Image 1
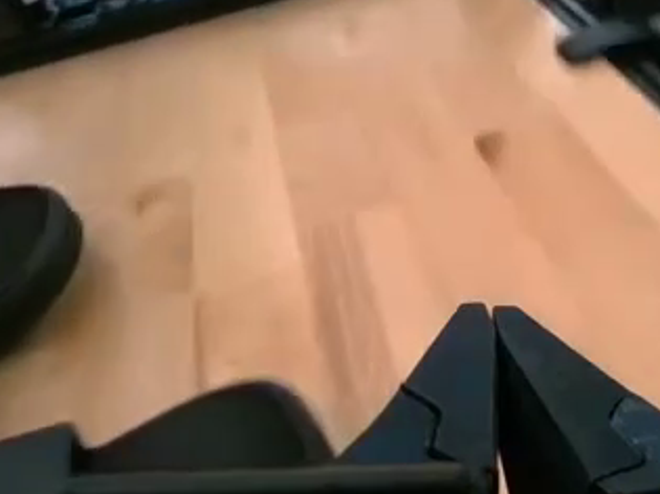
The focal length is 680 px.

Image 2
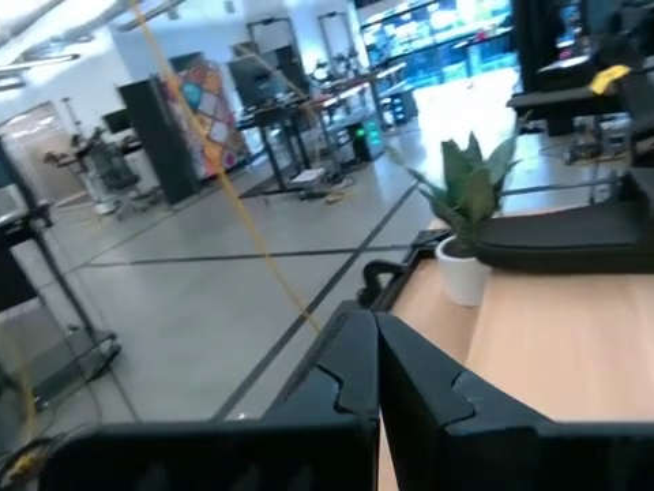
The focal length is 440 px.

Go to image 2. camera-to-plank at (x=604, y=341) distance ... 11.2 in.
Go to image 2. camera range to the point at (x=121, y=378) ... 93.9 in.
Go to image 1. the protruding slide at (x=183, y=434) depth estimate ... 8.9 in.
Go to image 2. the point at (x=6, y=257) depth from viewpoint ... 94.0 in.
